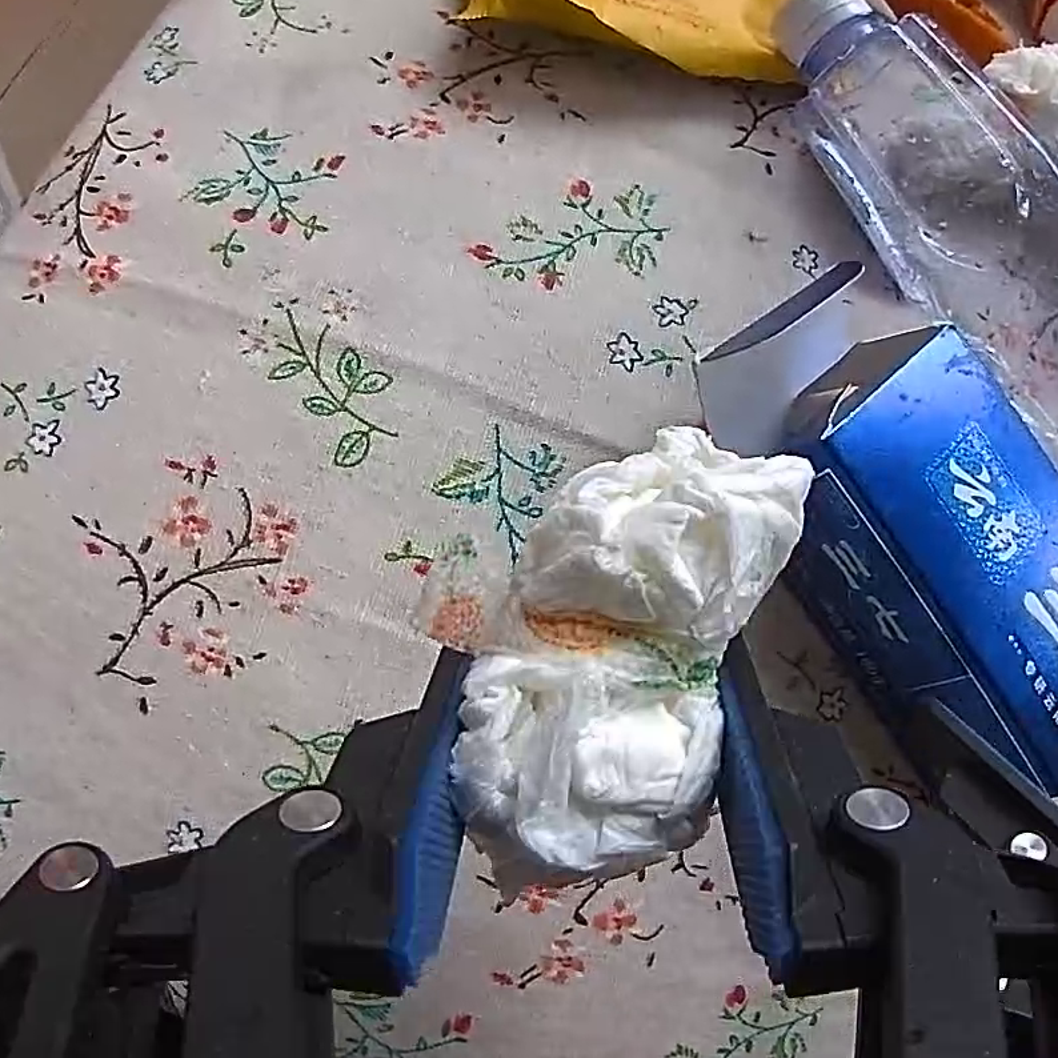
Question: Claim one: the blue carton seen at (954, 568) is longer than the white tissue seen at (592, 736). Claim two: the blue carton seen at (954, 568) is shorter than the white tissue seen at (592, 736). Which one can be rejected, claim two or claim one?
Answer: claim two

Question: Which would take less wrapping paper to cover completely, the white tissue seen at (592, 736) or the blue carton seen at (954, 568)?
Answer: the white tissue

